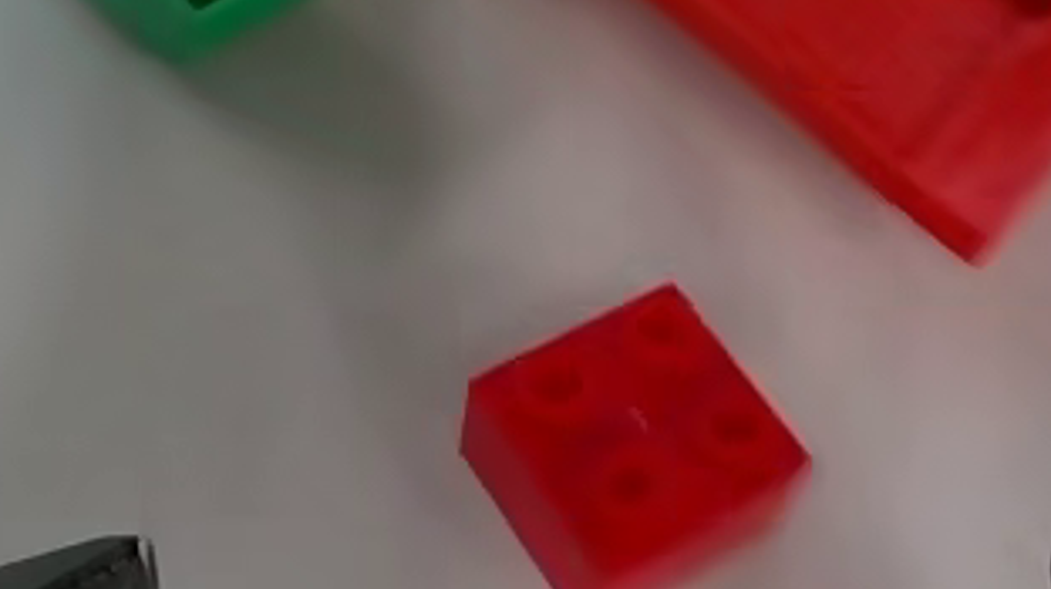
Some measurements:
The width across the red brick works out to 3.6 cm.
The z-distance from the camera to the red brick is 16.5 cm.
